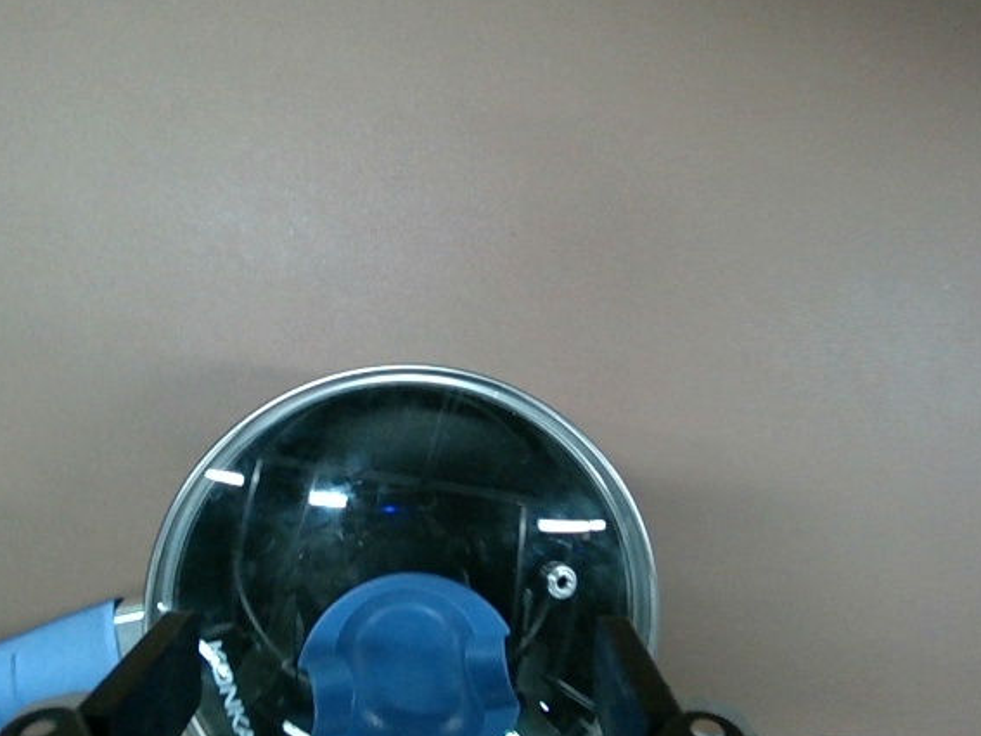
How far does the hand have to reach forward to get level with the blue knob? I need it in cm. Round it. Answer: 1
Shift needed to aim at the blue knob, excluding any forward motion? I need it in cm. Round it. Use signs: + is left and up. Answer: (0, -2)
